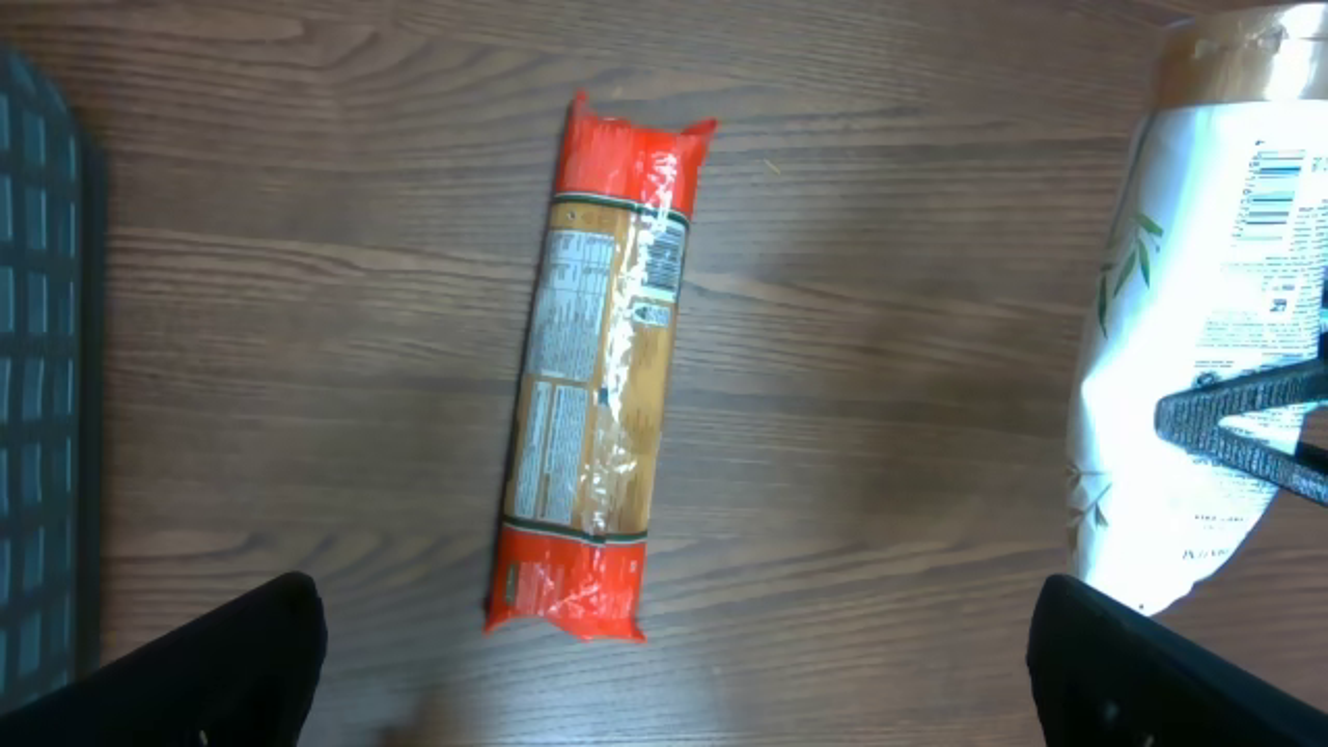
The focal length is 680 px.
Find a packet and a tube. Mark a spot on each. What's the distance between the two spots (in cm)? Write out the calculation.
Packet: pixel (598, 374), depth ≈ 36.1 cm
Tube: pixel (1183, 374), depth ≈ 21.2 cm
Gap across the image ≈ 20.0 cm
Depth gap = 36.1 − 21.2 = 14.9 cm
Total distance = √(gap across the image² + depth gap²) = √(20.0² + 14.9²) = 24.9 cm
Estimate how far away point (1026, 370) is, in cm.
45.2
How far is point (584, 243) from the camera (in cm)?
36.2
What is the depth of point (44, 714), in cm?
6.0
